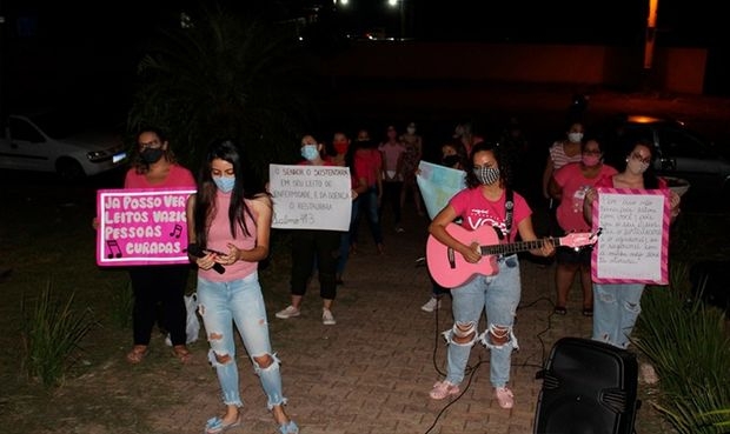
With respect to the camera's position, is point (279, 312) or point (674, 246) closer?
point (279, 312)

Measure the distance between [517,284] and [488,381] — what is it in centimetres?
112

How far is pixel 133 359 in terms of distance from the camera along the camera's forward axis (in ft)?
23.9

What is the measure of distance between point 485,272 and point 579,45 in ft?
124

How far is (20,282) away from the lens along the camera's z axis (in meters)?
9.97

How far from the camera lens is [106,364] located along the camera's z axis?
729 centimetres

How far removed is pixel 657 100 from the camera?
3634cm

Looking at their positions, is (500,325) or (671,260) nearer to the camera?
(500,325)

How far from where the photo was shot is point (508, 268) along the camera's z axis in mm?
6164

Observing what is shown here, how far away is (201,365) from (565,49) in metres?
36.9

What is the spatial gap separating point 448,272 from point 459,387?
3.61 ft

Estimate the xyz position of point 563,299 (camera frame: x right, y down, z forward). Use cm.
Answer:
(192, 80, 874)

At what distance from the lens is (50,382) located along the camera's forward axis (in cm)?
673

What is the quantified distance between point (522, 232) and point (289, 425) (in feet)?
6.64

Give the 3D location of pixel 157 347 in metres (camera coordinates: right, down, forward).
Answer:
(-1.76, 1.11, 7.65)

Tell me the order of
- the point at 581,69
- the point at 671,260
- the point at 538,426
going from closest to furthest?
the point at 538,426 → the point at 671,260 → the point at 581,69

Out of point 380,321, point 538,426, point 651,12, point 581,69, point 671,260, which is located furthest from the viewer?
point 581,69

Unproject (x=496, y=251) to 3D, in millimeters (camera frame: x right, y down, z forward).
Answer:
(872, 227, 6004)

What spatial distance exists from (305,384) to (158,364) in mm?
1271

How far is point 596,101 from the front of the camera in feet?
119

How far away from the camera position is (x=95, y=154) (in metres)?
18.4

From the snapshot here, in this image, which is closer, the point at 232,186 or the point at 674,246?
the point at 232,186

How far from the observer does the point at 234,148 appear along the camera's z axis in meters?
5.62
